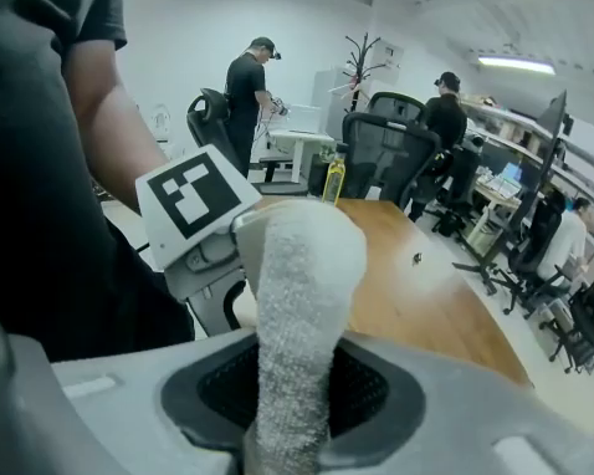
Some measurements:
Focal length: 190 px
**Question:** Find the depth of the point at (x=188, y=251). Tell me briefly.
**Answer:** 12.8 cm, roughly.

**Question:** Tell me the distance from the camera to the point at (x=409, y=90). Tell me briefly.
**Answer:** Estimated at 205.7 cm.

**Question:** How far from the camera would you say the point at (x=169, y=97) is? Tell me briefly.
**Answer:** Maybe 180.9 cm.

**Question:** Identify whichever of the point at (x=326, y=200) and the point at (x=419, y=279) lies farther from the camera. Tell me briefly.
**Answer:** The point at (x=326, y=200) is farther.

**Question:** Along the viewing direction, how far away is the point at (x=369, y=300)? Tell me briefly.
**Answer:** Approximately 35.0 cm.

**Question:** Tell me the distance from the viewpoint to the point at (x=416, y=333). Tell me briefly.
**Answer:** 29.8 cm from the camera.

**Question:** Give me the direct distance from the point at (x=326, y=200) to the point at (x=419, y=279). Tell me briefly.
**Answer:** Somewhere around 34.9 cm.

